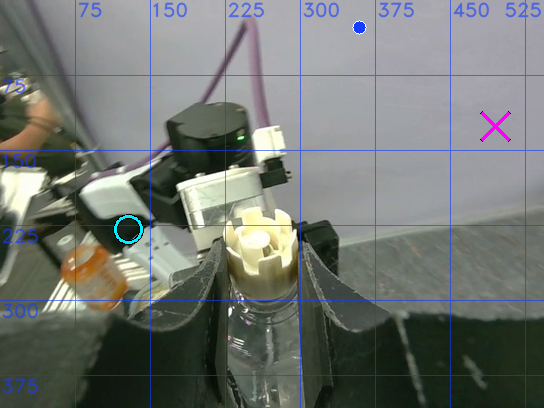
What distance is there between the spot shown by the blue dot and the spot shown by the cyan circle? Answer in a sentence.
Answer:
Going straight from the spot shown by the blue dot to the spot shown by the cyan circle covers 51.6 cm.
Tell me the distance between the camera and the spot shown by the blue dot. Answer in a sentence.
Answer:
Measured from the camera, the spot shown by the blue dot is 57.9 cm away.
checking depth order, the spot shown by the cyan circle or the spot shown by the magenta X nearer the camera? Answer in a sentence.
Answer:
The nearer to the camera, of the spot shown by the cyan circle and the spot shown by the magenta X, is the spot shown by the cyan circle.
